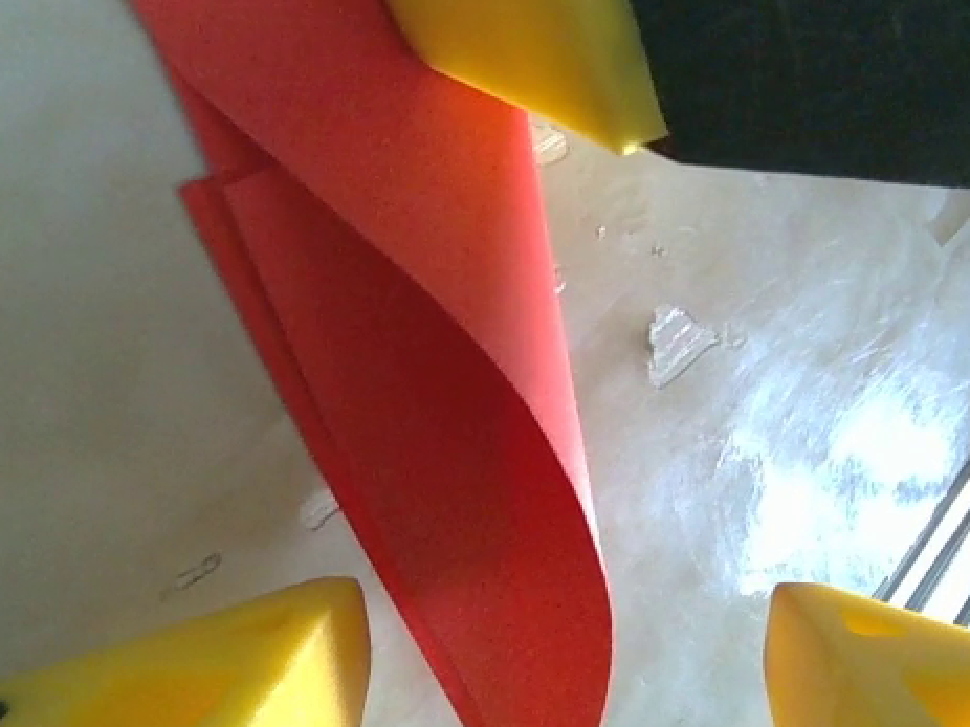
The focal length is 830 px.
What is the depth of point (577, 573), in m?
0.112
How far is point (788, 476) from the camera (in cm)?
16.8
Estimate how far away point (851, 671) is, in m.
0.070
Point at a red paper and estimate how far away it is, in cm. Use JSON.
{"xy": [367, 210], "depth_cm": 9.2}
